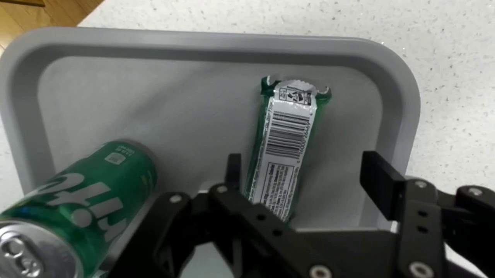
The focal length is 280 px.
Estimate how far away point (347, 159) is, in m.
0.23
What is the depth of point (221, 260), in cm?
27.3
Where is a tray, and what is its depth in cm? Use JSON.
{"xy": [153, 87], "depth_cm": 21.3}
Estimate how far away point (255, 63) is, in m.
0.20
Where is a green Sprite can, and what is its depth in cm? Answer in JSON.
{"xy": [62, 225], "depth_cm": 13.9}
